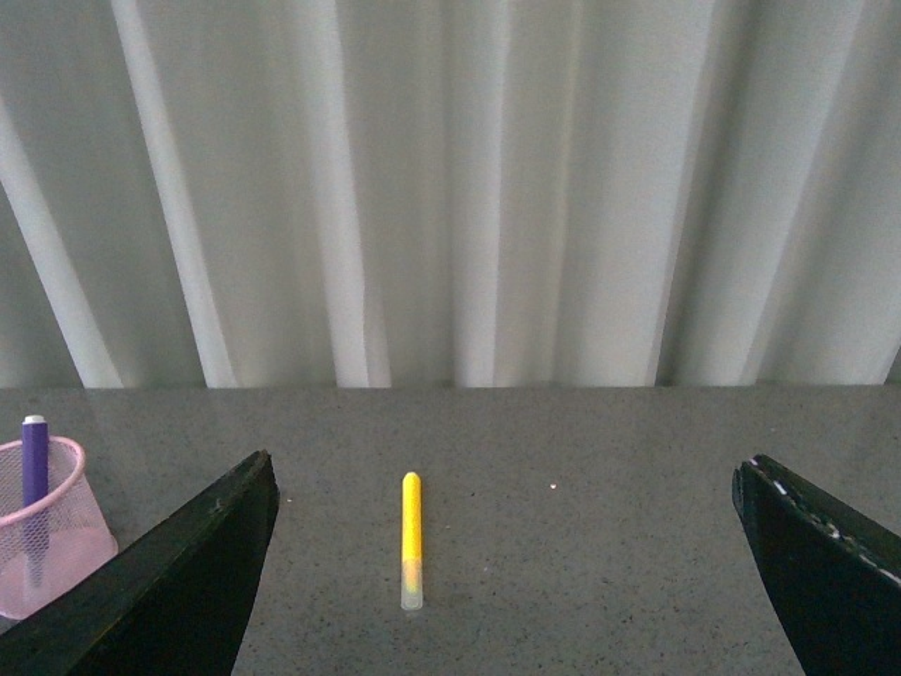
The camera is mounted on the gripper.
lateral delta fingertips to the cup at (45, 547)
Left by 27.6 cm
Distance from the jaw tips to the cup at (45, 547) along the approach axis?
Roughly 17.3 cm
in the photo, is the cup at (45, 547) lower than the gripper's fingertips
Yes
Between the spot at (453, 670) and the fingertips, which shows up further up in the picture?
The fingertips
